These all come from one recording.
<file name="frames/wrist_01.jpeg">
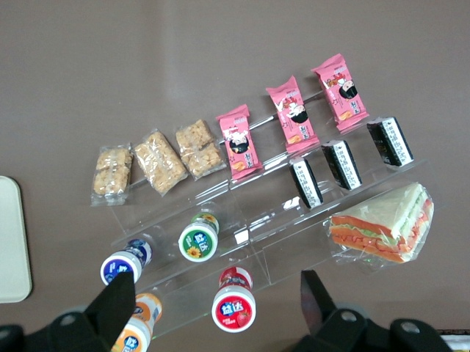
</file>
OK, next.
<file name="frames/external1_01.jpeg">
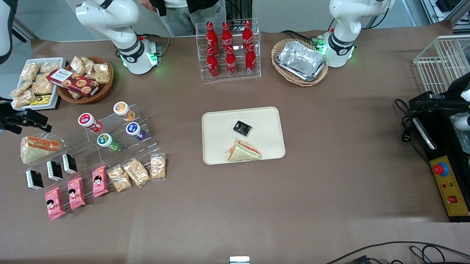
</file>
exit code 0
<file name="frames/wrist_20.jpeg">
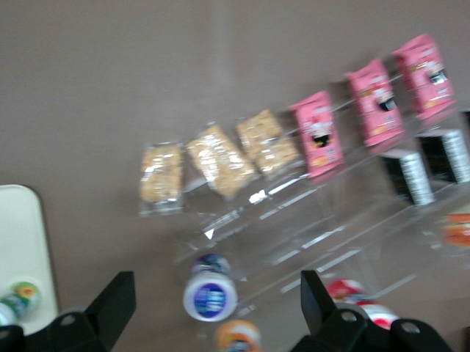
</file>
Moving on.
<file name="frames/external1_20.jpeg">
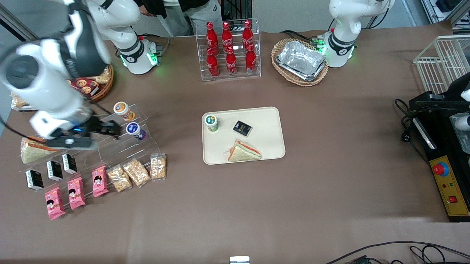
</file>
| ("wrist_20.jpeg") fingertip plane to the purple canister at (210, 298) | 16.1 centimetres |
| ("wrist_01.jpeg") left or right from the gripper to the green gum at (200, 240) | left |
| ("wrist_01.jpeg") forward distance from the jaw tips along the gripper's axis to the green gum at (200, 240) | 24.8 centimetres |
